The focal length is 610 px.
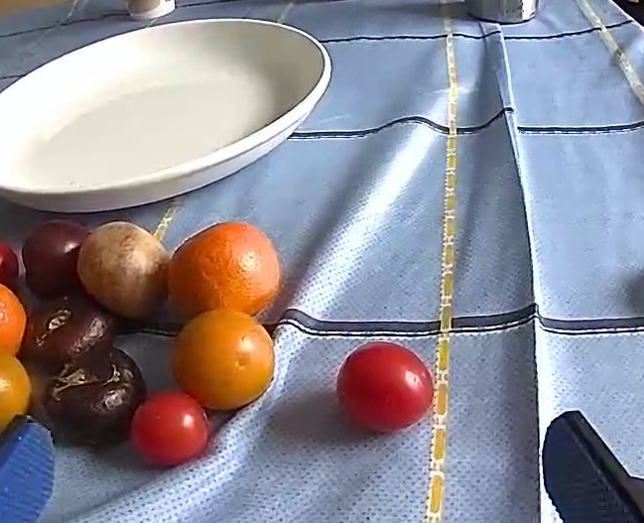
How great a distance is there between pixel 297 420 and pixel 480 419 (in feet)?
0.219

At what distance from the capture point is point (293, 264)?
286 mm

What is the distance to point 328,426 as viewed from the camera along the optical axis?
0.710 ft

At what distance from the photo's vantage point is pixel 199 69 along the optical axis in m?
0.465

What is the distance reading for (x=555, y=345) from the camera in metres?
0.229

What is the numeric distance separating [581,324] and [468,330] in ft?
0.160

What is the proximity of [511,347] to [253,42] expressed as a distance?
0.331m

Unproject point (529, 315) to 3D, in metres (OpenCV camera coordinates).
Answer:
(0.083, 0.022, 0.236)

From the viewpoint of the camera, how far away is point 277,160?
0.360 metres

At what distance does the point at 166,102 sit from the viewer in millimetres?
427

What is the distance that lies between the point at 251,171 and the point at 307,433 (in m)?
0.184

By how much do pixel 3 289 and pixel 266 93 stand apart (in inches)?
9.43

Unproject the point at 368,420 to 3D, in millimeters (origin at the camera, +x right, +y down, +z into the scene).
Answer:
(16, 54, 204)

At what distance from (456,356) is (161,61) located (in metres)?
0.365

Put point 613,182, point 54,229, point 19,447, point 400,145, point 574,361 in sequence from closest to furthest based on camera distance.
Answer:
1. point 19,447
2. point 574,361
3. point 54,229
4. point 613,182
5. point 400,145

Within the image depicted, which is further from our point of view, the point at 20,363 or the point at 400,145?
the point at 400,145

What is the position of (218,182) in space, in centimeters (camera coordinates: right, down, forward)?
(-6.0, -4.6, 34.9)

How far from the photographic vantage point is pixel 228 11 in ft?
1.993

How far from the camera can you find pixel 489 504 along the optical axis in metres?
0.182

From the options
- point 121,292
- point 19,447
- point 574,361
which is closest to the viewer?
point 19,447

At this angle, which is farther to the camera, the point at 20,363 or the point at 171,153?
the point at 171,153

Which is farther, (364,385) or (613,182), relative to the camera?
(613,182)

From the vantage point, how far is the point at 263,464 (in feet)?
0.677
